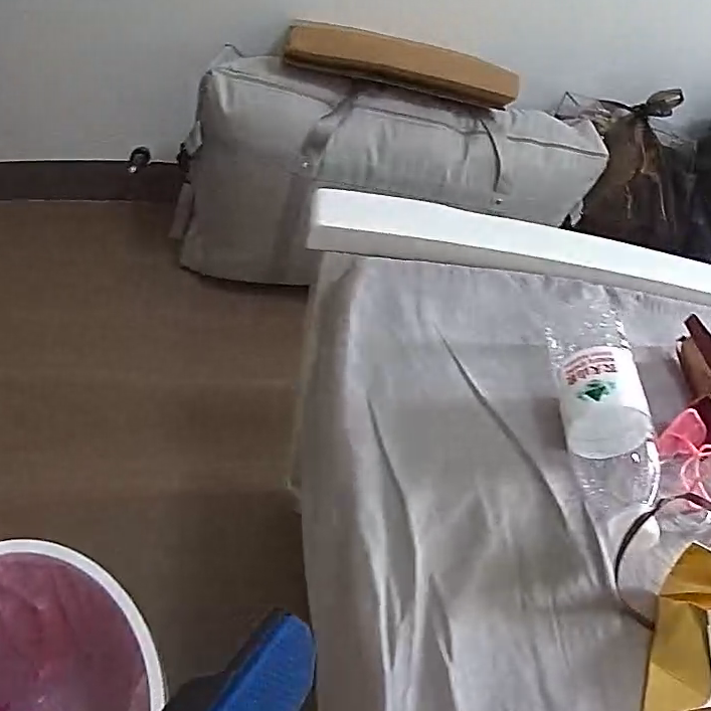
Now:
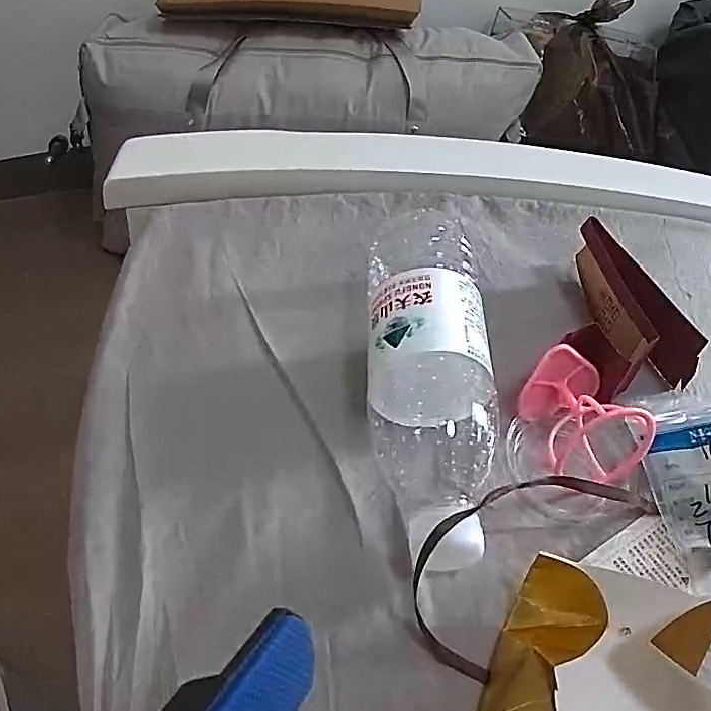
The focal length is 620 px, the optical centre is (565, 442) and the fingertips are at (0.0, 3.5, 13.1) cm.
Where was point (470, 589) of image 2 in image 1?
[635, 568]
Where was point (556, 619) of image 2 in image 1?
[694, 589]
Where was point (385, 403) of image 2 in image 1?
[585, 438]
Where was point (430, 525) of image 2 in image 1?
[630, 519]
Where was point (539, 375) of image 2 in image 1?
[672, 428]
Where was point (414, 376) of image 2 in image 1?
[610, 422]
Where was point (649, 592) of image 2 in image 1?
out of view
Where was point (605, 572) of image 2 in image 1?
out of view
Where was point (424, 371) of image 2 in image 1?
[617, 419]
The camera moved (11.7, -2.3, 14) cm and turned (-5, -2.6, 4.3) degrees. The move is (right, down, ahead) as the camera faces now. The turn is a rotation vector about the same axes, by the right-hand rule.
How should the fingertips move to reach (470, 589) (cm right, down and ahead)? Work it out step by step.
In image 1: (635, 568)
Lens distortion: small
Corrected for the turn = (635, 568) rotated by (5, 2.6, -4.3) degrees = (670, 507)
Parallax in x = 670 - 470 = 200 px
Pixels from centre = 670 - 565 = 105 px
Depth = (focal length * move right - pixels from centre * move ahead) / parallax = (620 * 11.7 - 105 * 14) / 200 = (7254 - 1470) / 200 = 5784 / 200 = 28.9 cm
Right of the camera: about -4.5 cm
Down from the camera: about 7.1 cm
Offset = (right, down, depth) - fingertips = (-4.5, 7.1, 28.9) - (0.0, 3.5, 13.1) = (-4.5, 3.6, 15.8) cm
Between the fingers? no
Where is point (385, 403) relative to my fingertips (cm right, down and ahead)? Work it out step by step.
In image 1: (585, 438)
Lens distortion: small
Corrected for the turn = (585, 438) rotated by (5, 2.6, -4.3) degrees = (611, 381)
Parallax in x = 611 - 385 = 226 px
Pixels from centre = 611 - 565 = 46 px
Depth = (focal length * move right - pixels from centre * move ahead) / parallax = (620 * 11.7 - 46 * 14) / 226 = (7254 - 644) / 226 = 6610 / 226 = 29.2 cm
Right of the camera: about -8.8 cm
Down from the camera: about -1.9 cm
Offset = (right, down, depth) - fingertips = (-8.8, -1.9, 29.2) - (0.0, 3.5, 13.1) = (-8.8, -5.4, 16.1) cm
Between the fingers? no
